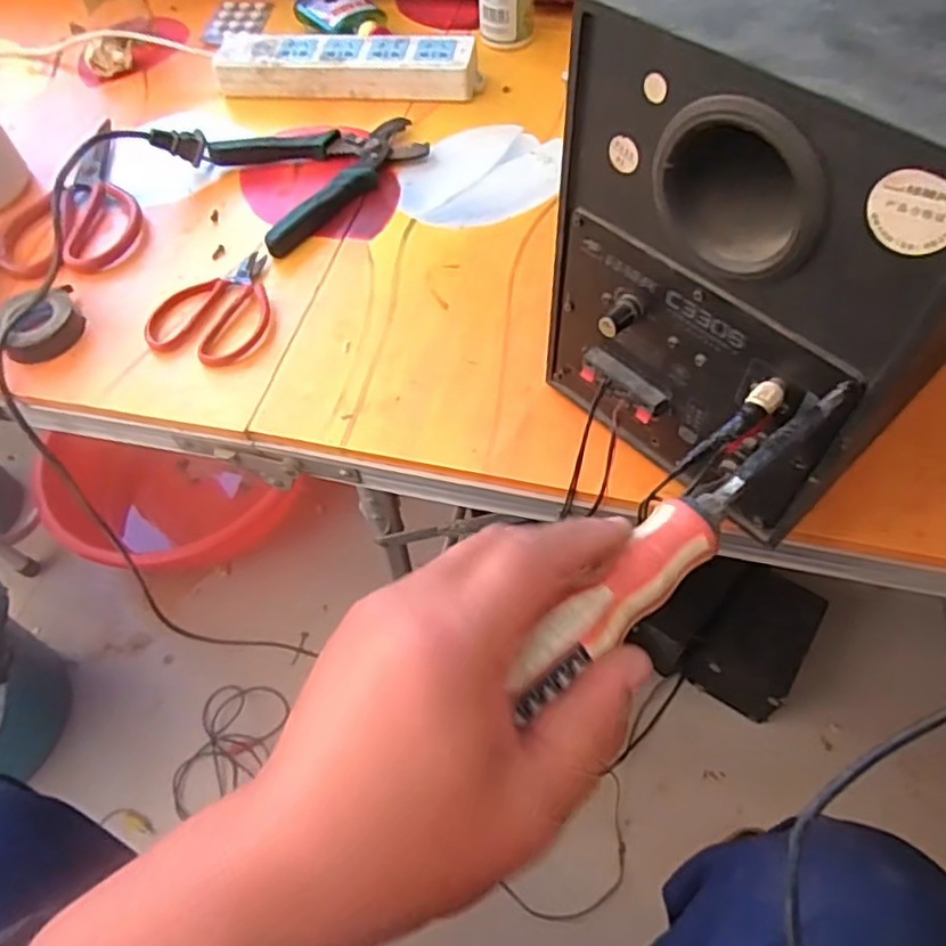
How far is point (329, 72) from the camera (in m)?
0.60
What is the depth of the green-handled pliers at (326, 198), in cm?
55.5
